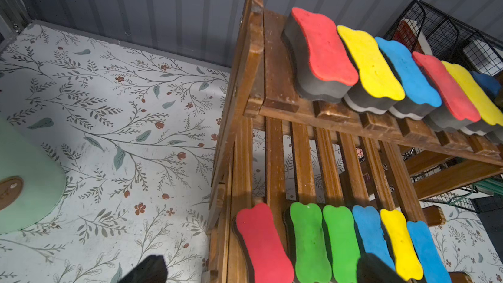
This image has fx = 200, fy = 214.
Relative to my fingertips, how far to the side is the yellow eraser seen at (408, 267)?
A: right 16.0 centimeters
B: left 16.0 centimeters
A: right 16.0 centimeters
How much further along its pointing direction must the tool tip go to reach the level of the yellow eraser seen at (408, 267)?
A: 7.7 centimeters
B: 3.6 centimeters
A: 7.7 centimeters
What is the lateral distance, with direction, from the gripper tips to the red end eraser seen at (459, 104)?
A: left 15.7 centimeters
B: right 15.7 centimeters
B: right 15.7 centimeters
What's the along-axis gap between the gripper tips and the red end eraser seen at (459, 104)?
A: 9.4 centimeters
B: 16.4 centimeters
A: 9.4 centimeters
Gripper frame: the red end eraser seen at (459, 104)'s up/down offset from the tool axis?
A: up 4.5 centimeters
B: down 4.5 centimeters
A: up 4.5 centimeters
